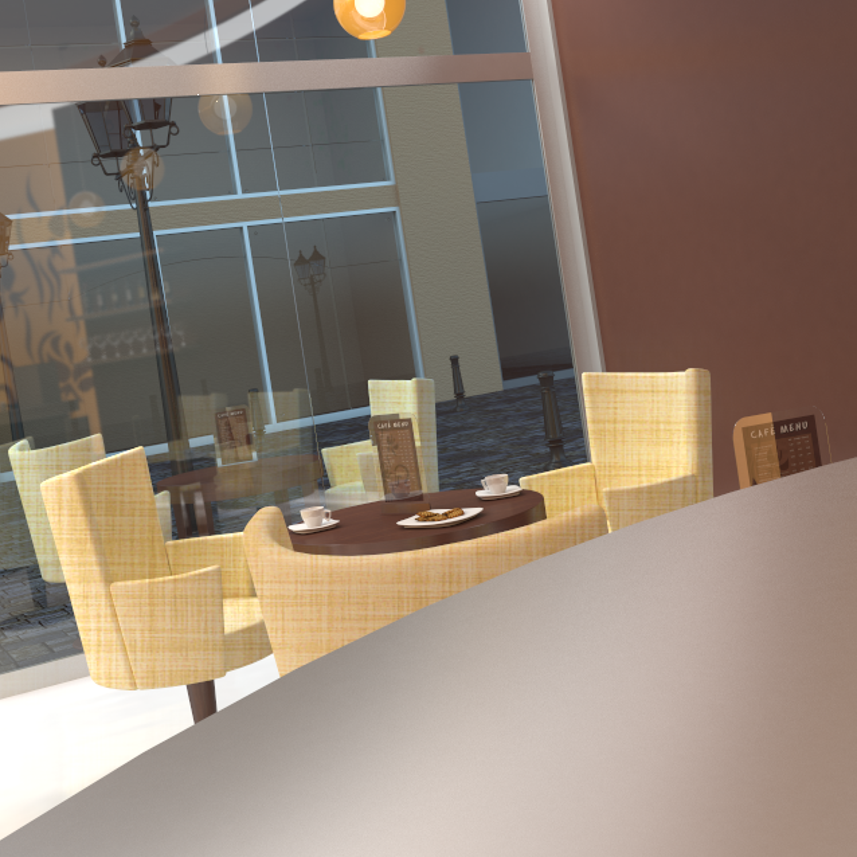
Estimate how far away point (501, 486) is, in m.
4.002
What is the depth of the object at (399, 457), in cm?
397.4
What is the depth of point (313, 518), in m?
3.884
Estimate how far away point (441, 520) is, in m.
3.697
